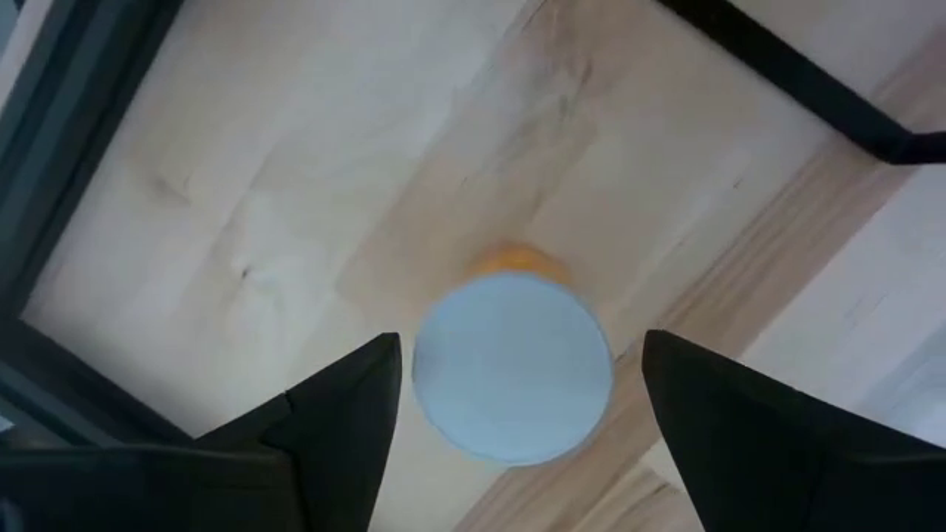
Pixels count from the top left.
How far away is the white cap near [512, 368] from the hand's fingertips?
0.4cm
